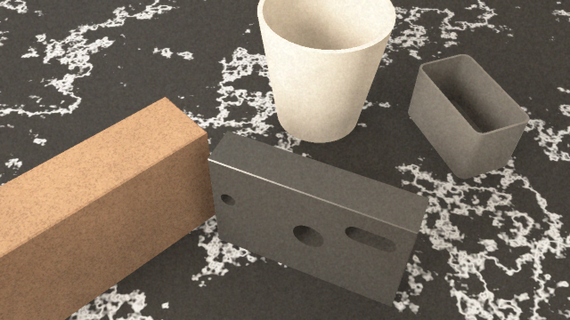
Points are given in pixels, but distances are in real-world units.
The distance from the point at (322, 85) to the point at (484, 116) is 12.5 centimetres.
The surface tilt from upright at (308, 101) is 8 deg.
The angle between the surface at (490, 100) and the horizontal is 90 deg.
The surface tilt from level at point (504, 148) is 90 deg.
